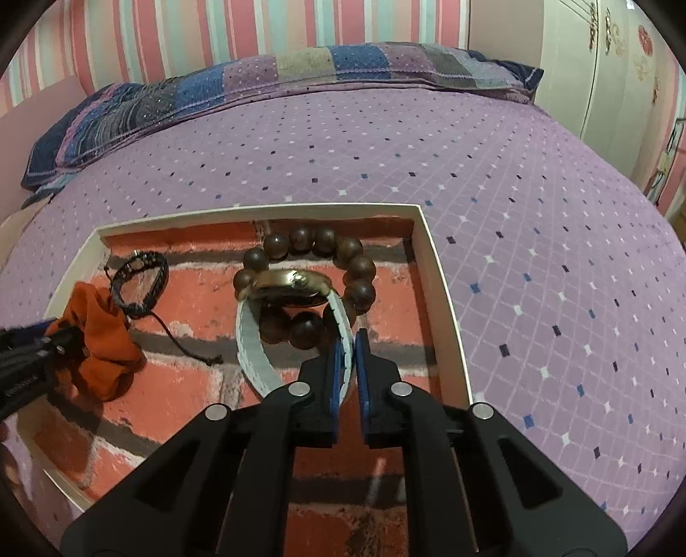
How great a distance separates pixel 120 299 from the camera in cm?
17.1

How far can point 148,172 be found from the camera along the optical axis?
1.163 feet

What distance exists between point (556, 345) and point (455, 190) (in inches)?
7.37

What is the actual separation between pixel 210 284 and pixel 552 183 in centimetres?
43.9

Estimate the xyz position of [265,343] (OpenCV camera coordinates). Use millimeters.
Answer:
(-47, 43, 153)

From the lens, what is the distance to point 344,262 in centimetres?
18.7

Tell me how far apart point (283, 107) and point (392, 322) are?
581 mm

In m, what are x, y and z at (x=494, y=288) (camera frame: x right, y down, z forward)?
(0.114, 0.011, 0.174)

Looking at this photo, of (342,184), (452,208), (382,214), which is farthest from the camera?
(342,184)

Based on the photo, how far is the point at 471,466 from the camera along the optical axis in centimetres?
4.8

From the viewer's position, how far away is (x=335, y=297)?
0.122 metres

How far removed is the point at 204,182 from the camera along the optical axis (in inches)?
11.38

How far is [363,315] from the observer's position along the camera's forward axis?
6.52 inches

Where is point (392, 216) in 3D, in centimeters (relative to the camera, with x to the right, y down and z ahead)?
(3.7, -4.2, 19.3)

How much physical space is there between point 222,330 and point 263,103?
655mm

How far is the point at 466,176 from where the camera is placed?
0.277 meters

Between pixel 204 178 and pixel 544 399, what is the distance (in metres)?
0.411

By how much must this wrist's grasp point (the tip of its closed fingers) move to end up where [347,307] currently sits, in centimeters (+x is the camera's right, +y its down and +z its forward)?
(0.2, -1.6, 2.7)

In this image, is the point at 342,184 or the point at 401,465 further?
the point at 342,184

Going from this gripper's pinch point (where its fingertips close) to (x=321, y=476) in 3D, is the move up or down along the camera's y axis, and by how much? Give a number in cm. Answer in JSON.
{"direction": "down", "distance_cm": 6.6}

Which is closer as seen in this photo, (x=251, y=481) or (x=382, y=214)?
(x=251, y=481)

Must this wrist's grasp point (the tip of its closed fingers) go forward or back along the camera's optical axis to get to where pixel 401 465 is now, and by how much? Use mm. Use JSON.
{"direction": "back", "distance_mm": 23}

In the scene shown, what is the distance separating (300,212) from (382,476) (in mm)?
180

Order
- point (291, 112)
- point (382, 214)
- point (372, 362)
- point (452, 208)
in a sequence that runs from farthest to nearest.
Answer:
point (291, 112) > point (452, 208) > point (382, 214) > point (372, 362)

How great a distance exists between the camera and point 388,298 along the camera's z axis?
0.570 feet

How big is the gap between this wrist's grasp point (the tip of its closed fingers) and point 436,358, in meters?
0.056

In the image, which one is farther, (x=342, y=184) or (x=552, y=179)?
(x=552, y=179)
